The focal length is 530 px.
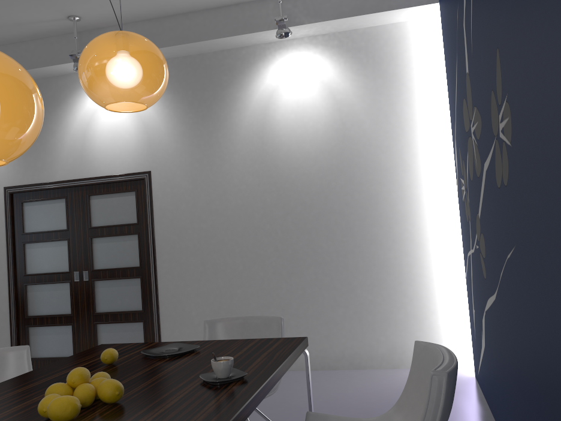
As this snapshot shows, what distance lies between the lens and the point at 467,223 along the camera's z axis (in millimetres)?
3973

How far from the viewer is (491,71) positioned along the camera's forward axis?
7.97 ft

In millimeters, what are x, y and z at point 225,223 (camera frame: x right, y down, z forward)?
(-544, 133, 5286)

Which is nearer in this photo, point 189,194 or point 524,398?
point 524,398

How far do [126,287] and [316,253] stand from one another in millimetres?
2041

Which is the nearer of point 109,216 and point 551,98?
point 551,98

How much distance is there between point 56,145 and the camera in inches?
227

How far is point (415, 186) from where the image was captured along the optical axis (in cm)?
487

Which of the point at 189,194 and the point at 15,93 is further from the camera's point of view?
the point at 189,194

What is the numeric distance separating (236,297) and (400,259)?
1629 millimetres

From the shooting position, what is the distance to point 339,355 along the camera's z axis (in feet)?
16.3

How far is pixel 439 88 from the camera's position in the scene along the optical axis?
4.85m

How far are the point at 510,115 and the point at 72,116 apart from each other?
4.85 metres

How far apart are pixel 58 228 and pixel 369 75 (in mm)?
3632

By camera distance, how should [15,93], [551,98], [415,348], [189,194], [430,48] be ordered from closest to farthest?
[15,93]
[551,98]
[415,348]
[430,48]
[189,194]

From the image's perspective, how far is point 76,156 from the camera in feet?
18.7

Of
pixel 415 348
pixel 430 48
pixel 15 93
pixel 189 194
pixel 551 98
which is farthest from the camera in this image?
pixel 189 194

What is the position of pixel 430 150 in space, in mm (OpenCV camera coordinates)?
(1377, -547, 4845)

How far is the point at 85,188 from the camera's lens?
569cm

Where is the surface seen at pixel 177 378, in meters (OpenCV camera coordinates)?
(-0.38, 0.63, 1.99)

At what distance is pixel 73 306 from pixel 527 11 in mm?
5247

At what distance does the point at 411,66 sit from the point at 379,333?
2491mm

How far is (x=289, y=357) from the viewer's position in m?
2.21
